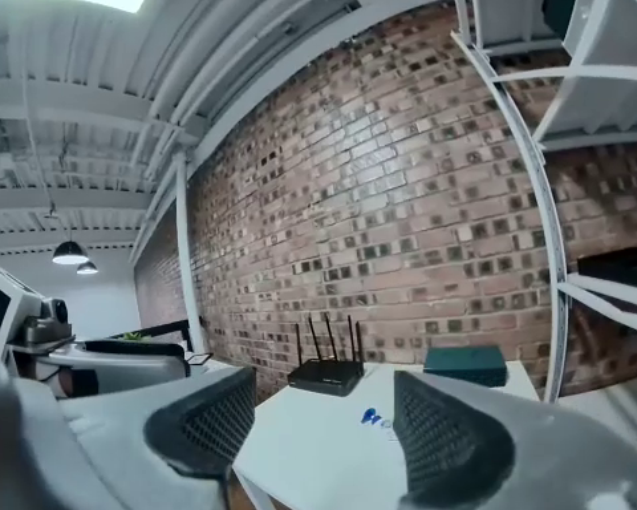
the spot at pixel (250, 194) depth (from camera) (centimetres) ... 120.5
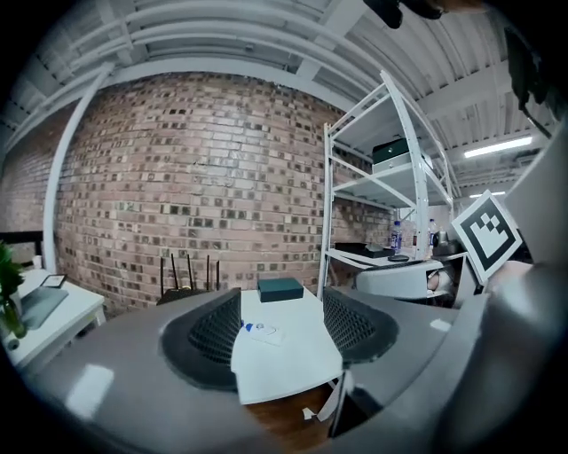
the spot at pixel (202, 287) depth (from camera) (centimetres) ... 66.0
